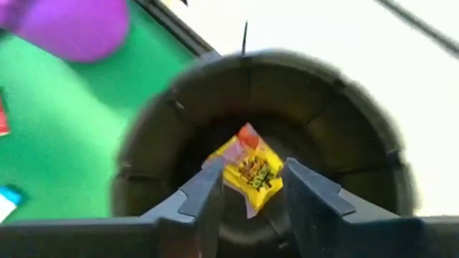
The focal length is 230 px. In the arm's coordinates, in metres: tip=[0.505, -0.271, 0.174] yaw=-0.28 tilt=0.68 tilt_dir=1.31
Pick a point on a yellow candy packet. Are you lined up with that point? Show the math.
Yellow candy packet: at (250, 175)
Spot straight below the gripper: (246, 189)
Error right in the picture ≈ 0.005 m
Error up in the picture ≈ 0.015 m
Picture right, in the arm's axes = (cos(yaw), sin(yaw)) = (cos(-0.28), sin(-0.28)) = (0.961, -0.276)
Picture up, in the arm's axes = (-sin(yaw), cos(yaw)) = (0.276, 0.961)
Move = error right × picture right + error up × picture up = 0.005 × (0.961, -0.276) + 0.015 × (0.276, 0.961) = (0.009, 0.013) m
New position = tip + move = (0.505, -0.271) + (0.009, 0.013) = (0.514, -0.258) m
Length of the move = √(0.009² + 0.013²) = 0.016 m
Lined up (within 0.02 m)? 0.016 < 0.02, so yes
